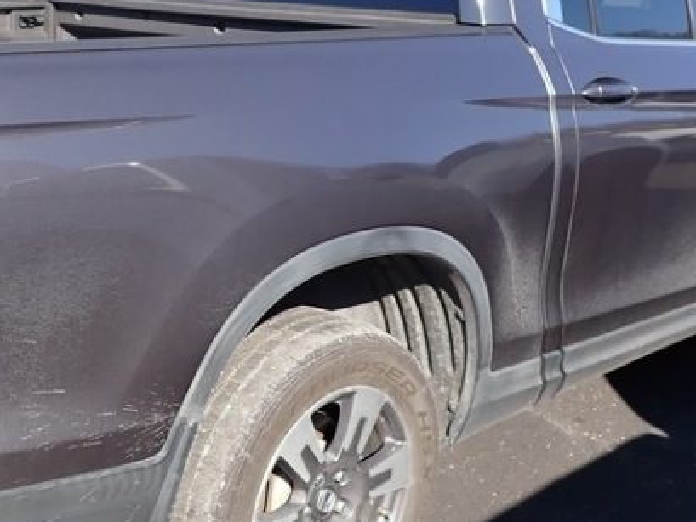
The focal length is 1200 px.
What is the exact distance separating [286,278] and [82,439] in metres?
0.55

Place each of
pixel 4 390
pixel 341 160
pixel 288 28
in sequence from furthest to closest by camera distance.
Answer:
pixel 288 28 → pixel 341 160 → pixel 4 390

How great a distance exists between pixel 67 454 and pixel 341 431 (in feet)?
2.47

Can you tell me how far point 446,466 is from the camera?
4008 mm

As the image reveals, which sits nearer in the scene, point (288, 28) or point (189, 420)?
point (189, 420)

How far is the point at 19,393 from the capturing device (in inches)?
83.3

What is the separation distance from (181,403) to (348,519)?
650mm

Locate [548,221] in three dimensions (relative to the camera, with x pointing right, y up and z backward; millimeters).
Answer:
(512, 105, -3202)

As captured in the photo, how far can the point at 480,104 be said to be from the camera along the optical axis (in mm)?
2941

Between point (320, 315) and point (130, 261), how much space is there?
2.25 ft

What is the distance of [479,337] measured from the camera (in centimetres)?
311

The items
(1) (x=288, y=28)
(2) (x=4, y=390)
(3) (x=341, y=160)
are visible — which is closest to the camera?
(2) (x=4, y=390)

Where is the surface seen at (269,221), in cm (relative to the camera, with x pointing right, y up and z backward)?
(-16, 8, -244)

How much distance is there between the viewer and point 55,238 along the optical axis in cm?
207

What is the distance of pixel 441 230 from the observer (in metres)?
2.87

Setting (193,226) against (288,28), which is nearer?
(193,226)

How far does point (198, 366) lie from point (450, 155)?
2.73 ft

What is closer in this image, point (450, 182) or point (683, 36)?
point (450, 182)

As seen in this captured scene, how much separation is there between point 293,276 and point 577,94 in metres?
1.11

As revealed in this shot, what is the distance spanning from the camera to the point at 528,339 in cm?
328

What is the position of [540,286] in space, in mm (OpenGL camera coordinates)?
(497, -63, -3257)

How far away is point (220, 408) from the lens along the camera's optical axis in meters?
2.50

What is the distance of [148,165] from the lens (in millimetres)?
2192
